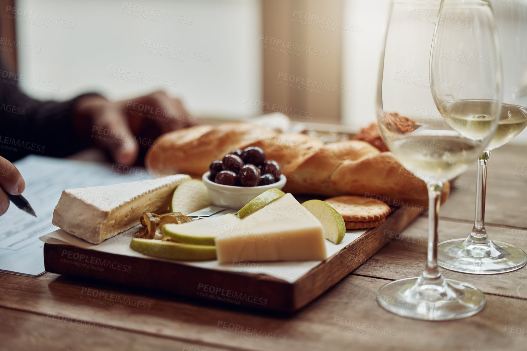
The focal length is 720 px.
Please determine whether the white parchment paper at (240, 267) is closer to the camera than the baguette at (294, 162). yes
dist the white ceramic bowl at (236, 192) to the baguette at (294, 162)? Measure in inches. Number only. 4.4
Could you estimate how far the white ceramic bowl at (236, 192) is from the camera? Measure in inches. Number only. 27.4
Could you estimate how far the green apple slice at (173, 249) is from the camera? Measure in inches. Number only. 22.6
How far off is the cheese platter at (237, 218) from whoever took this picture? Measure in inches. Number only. 24.5
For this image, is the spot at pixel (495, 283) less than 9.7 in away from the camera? no
